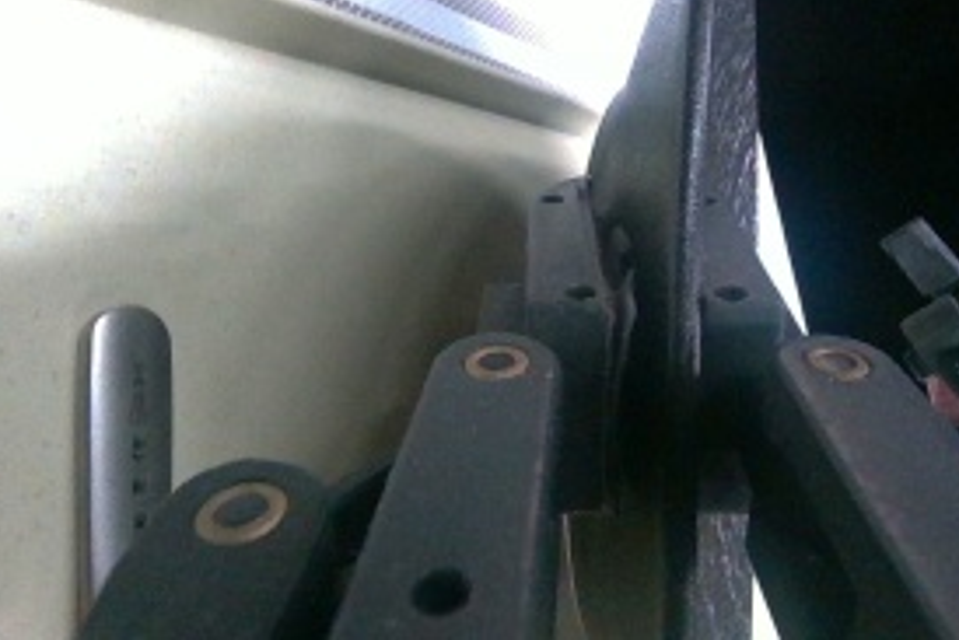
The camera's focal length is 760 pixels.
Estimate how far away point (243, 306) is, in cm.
13.3
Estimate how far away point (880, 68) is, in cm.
116.3
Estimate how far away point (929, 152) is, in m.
1.14
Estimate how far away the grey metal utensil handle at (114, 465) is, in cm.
10.0
